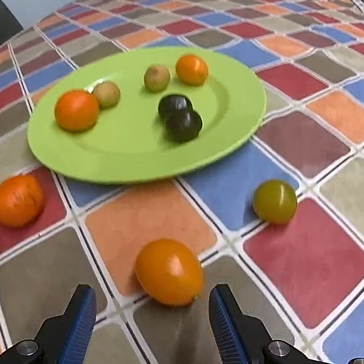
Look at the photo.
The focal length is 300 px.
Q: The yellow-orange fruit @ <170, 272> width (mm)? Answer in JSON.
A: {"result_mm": 38}
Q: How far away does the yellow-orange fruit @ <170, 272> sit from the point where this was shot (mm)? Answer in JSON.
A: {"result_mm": 142}
